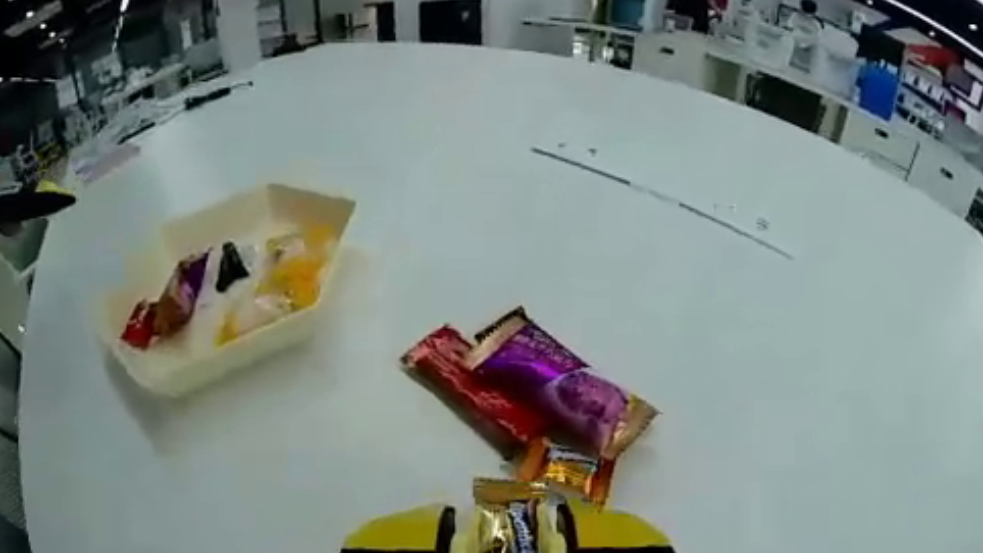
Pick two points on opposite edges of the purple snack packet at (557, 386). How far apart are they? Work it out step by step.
Actual size ≈ 2.9 cm
Endpoints: (541, 409), (579, 359)
Apparent size = √((579 − 541)² + (409 − 359)²) = 63 px
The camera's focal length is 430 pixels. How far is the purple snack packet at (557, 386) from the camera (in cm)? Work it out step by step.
Depth = focal length × actual size ÷ apparent size = 430 × 2.9 ÷ 63 = 19.8 cm
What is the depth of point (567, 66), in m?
0.869
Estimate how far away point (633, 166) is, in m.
0.428
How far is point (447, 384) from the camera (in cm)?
21.1
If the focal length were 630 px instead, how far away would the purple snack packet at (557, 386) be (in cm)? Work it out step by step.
Depth = focal length × actual size ÷ apparent size = 630 × 2.9 ÷ 63 = 29.0 cm
